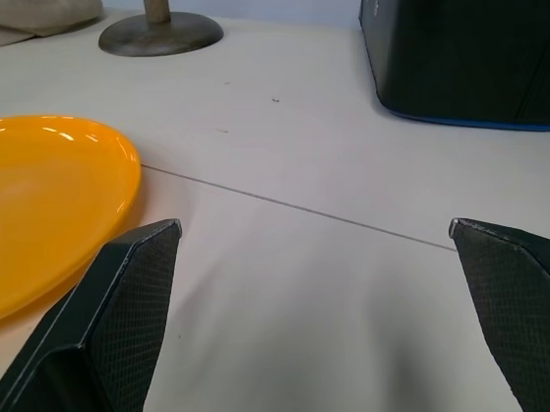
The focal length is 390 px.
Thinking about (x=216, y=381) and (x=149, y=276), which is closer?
(x=149, y=276)

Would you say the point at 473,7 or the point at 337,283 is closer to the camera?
the point at 337,283

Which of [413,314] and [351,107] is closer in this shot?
[413,314]

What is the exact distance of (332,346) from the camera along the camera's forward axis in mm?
154

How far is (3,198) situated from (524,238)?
10.25 inches

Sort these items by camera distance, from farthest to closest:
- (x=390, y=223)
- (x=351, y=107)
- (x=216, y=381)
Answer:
1. (x=351, y=107)
2. (x=390, y=223)
3. (x=216, y=381)

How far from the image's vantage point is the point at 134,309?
7.0 centimetres

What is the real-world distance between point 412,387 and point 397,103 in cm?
23.3

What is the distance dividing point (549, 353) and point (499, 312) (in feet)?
0.051

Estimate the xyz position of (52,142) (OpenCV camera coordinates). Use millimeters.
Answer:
(-156, -45, 265)

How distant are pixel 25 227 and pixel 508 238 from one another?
0.221 meters

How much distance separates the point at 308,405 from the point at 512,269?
3.42 inches

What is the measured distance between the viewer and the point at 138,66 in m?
0.436

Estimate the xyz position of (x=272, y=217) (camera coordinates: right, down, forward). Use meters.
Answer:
(-0.002, 0.007, 0.221)

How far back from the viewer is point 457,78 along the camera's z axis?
29.7cm

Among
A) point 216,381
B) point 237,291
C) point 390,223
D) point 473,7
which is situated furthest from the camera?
point 473,7

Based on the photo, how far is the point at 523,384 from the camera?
2.98 inches

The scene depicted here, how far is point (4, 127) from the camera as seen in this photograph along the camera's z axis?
0.268 m

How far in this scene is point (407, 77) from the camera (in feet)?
0.988

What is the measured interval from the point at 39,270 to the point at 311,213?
14.2cm

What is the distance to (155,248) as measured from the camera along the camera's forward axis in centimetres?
8.4

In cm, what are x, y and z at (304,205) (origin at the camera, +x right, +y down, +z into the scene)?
(1.7, -0.1, 23.2)

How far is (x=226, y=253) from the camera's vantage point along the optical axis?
0.197 metres
